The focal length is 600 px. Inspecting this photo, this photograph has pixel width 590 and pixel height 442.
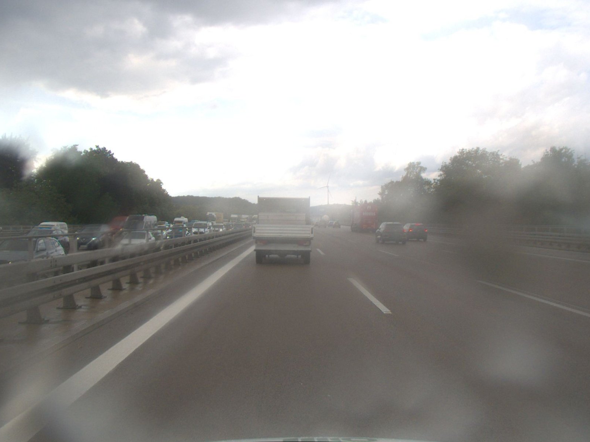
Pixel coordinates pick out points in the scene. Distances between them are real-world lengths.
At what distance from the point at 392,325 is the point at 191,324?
118 inches

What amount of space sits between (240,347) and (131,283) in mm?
6744

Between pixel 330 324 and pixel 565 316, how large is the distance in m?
4.22

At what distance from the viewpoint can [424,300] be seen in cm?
1182

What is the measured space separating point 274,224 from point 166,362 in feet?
46.8

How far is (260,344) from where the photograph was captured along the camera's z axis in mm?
7332

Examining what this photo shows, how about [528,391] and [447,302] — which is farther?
[447,302]

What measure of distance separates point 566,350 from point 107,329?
6042 millimetres

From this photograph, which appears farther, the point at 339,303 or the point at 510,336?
the point at 339,303

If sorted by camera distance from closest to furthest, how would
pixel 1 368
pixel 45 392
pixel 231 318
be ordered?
pixel 45 392, pixel 1 368, pixel 231 318

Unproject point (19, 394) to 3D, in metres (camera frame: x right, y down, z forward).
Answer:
(-2.40, 1.45, 5.22)

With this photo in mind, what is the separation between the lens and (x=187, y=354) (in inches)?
270

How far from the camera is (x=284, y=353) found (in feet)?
22.9

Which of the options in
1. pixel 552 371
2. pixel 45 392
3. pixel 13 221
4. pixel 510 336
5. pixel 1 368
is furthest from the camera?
pixel 13 221

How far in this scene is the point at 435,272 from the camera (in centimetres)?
1856

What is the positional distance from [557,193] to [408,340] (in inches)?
2649

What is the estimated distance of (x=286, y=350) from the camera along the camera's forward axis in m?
7.08

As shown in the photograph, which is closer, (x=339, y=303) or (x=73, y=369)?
(x=73, y=369)

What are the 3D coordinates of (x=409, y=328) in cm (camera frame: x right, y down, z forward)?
(165, 149, 862)

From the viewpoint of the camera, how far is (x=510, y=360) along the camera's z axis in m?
6.79

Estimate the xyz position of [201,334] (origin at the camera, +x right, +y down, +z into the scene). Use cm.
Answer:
(-126, 147, 808)

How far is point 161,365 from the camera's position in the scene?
6389mm

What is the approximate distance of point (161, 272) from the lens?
52.9ft
